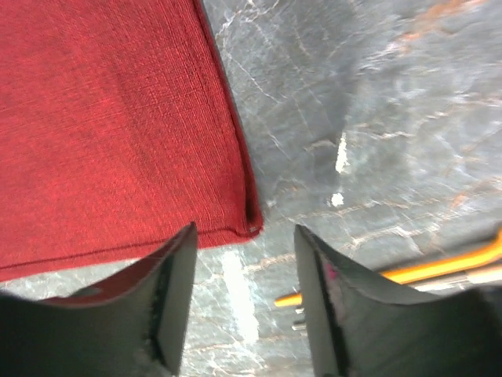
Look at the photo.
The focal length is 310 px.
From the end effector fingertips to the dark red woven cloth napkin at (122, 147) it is 8 centimeters.
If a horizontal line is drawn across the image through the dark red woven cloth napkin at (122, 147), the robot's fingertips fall below it.
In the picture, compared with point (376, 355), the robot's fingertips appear higher.
